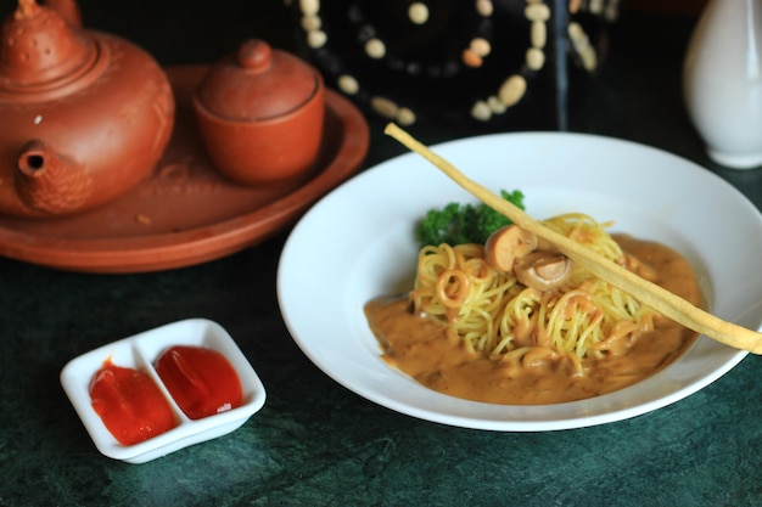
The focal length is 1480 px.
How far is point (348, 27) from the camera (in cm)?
94.3
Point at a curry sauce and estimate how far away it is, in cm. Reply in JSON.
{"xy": [536, 369], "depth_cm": 73.5}
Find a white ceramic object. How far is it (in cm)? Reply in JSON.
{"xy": [144, 360], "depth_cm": 74.9}
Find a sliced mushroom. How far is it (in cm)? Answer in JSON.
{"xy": [543, 270], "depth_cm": 75.2}
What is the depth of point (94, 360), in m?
0.748
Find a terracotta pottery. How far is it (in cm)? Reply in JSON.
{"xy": [261, 114], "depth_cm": 85.0}
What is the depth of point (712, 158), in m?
0.919
